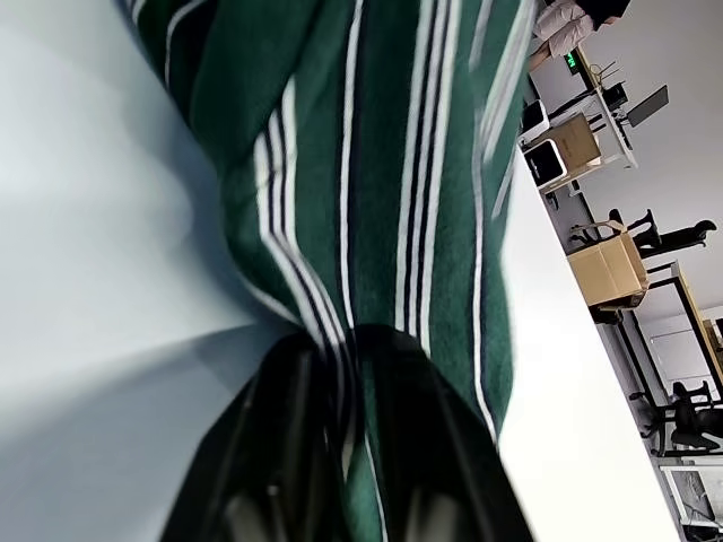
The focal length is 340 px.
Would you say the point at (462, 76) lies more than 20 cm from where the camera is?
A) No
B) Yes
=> A
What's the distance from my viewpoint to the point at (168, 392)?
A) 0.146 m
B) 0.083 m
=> B
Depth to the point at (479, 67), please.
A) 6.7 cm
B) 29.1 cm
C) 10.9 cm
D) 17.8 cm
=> C
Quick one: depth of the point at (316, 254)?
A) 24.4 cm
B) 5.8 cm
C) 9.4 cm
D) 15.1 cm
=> C
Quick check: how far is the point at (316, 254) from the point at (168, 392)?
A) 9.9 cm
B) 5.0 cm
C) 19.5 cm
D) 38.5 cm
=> B
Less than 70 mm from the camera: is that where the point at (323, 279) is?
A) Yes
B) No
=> B
